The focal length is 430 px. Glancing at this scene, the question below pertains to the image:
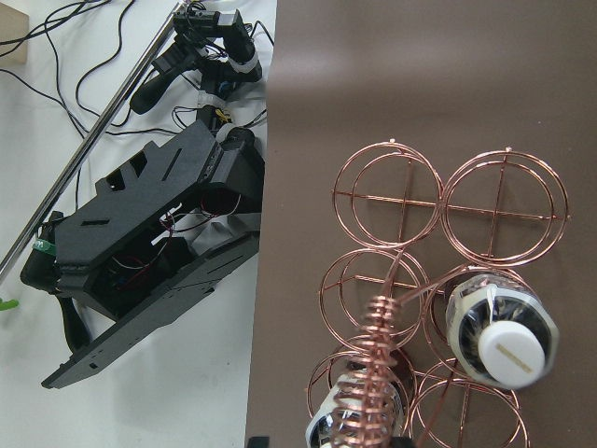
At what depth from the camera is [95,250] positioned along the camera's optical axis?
505 millimetres

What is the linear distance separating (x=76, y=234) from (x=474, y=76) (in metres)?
0.492

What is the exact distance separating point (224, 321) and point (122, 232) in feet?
0.720

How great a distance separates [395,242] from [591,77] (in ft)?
0.775

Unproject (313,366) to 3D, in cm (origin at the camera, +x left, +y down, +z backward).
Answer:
(-1.7, 15.9, -49.5)

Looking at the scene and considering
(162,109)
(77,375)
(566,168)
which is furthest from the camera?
(162,109)

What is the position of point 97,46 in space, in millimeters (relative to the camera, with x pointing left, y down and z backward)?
(349, -313, -751)

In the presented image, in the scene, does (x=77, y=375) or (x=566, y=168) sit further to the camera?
(x=77, y=375)

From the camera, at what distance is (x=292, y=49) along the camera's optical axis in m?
0.505

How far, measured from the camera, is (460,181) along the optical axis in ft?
1.436

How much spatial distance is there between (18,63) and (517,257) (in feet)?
2.962

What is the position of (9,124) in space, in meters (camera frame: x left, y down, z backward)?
(0.548, -0.193, -0.819)

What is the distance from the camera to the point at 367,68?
47.3cm

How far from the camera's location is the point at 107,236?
20.07 inches

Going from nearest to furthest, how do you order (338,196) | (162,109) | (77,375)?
(338,196) < (77,375) < (162,109)

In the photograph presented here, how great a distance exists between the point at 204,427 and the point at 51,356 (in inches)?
12.88

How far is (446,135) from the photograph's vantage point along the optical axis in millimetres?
444

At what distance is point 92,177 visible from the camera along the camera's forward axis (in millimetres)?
747

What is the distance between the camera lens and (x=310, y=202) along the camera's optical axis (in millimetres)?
496

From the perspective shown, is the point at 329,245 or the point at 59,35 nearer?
the point at 329,245

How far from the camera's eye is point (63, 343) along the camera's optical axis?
76.3 centimetres

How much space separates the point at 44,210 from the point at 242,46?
40.9cm
